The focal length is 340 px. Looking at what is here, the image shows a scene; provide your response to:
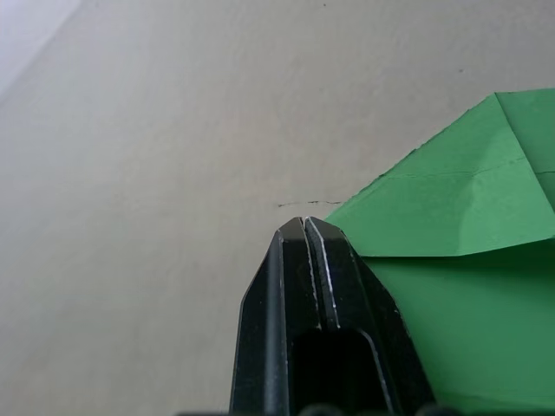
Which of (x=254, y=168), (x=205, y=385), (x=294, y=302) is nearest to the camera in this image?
(x=294, y=302)

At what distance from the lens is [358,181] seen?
0.353ft

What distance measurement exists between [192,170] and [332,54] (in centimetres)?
7.4

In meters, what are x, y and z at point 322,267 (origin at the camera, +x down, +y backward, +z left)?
(0.012, -0.069, -0.009)

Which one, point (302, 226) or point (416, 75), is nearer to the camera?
point (302, 226)

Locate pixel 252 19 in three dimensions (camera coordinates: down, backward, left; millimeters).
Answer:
(-89, -161, 12)

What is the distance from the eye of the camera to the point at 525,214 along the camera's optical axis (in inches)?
3.34

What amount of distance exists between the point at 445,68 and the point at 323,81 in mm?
44

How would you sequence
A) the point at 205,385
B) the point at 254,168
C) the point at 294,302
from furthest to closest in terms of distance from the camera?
the point at 254,168 → the point at 205,385 → the point at 294,302

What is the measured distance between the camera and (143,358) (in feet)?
0.31

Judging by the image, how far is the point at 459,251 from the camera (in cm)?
8.7

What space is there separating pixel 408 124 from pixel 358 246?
4.9cm

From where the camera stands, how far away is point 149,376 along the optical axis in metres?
0.09

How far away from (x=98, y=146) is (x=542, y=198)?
0.15m

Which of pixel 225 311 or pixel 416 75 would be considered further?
pixel 416 75

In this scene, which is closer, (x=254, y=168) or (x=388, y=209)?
(x=388, y=209)

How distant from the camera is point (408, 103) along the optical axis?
0.12 metres

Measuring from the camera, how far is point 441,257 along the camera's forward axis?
8.8 centimetres

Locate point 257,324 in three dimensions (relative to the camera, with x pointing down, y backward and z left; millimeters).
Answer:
(21, -62, 4)

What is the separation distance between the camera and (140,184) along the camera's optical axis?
0.412 feet

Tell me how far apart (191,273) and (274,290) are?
1.83 inches

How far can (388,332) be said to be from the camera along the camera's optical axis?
0.197 feet
